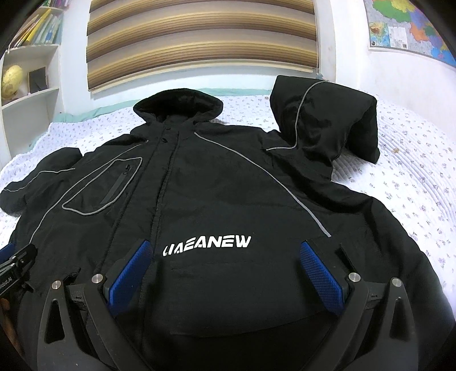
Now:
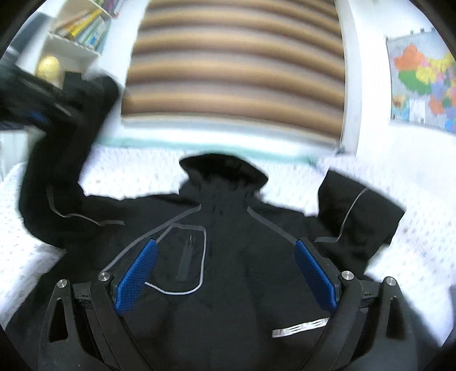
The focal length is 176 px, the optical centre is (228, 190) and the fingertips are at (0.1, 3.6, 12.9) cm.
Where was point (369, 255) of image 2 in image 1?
[329, 154]
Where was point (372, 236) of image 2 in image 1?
[327, 129]
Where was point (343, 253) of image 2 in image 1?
[296, 155]
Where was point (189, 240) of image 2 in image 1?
[125, 169]
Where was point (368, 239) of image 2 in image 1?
[323, 134]
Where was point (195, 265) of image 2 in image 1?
[122, 187]
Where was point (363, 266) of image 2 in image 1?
[326, 169]
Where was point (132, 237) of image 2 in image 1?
[78, 178]
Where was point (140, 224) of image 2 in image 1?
[88, 166]
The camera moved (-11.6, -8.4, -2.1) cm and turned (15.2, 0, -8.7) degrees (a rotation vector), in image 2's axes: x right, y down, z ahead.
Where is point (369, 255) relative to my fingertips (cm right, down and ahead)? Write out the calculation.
In image 1: (329, 154)
Lens distortion: too large to triangulate
Estimated depth: about 21.3 cm
Right of the camera: about 24.1 cm
Down from the camera: about 11.0 cm
From the fingertips = (right, down, depth) - fingertips = (24.1, 11.0, 21.3) - (0.1, 3.6, 12.9) = (24.0, 7.4, 8.4) cm
Between the fingers? no
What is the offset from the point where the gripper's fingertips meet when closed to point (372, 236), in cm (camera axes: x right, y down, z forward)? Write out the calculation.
In image 1: (327, 129)
Lens distortion: too large to triangulate
Estimated depth: about 22.0 cm
Right of the camera: about 24.9 cm
Down from the camera: about 8.0 cm
From the fingertips = (right, down, depth) - fingertips = (24.9, 8.0, 22.0) - (0.1, 3.6, 12.9) = (24.8, 4.4, 9.1) cm
Between the fingers? no
